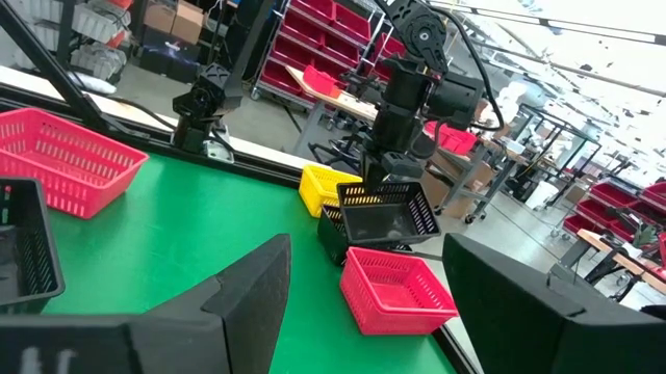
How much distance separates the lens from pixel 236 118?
3.19 metres

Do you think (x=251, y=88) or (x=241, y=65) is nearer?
(x=241, y=65)

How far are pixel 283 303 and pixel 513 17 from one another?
199.31 inches

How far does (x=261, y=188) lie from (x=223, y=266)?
9.41 inches

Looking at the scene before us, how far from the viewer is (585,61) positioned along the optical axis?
13.142 ft

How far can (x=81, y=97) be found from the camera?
0.49 m

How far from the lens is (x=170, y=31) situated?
3.25 m

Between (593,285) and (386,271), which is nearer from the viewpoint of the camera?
(386,271)

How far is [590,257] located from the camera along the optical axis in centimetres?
242.9

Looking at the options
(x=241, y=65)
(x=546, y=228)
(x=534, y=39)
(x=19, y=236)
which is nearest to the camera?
(x=19, y=236)

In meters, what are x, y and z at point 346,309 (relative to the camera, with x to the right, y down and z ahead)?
(0.015, 0.162, 0.454)

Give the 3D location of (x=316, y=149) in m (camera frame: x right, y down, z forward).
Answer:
(-0.184, -0.409, 3.472)

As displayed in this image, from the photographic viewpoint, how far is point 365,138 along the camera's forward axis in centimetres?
53.2

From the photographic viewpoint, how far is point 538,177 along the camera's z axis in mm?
4675

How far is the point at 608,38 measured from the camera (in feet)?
12.09

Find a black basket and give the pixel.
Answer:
(387, 211)

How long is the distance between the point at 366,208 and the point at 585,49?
477.2 cm

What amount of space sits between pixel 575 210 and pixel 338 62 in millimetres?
3539
